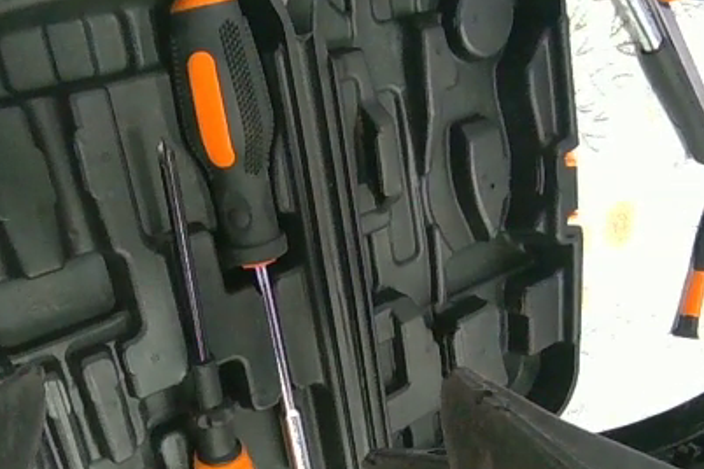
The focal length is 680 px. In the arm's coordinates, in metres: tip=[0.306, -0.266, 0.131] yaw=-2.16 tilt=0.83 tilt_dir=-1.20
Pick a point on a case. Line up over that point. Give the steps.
Case: pixel (16, 109)
Where the gripper would land: (76, 288)
Error right in the picture ≈ -0.020 m
Error up in the picture ≈ 0.060 m
Picture right, in the arm's axes = (cos(yaw), sin(yaw)) = (cos(-2.16), sin(-2.16)) = (-0.556, -0.831)
Picture up, in the arm's axes = (-sin(yaw), cos(yaw)) = (0.831, -0.556)
Move = error right × picture right + error up × picture up = -0.020 × (-0.556, -0.831) + 0.060 × (0.831, -0.556) = (0.061, -0.017) m
Target = tip + move = (0.306, -0.266) + (0.061, -0.017) = (0.367, -0.283) m
Length of the move = √(0.061² + (-0.017)²) = 0.063 m
Already lined up (within 0.02 m)? 0.063 ≥ 0.02, so no
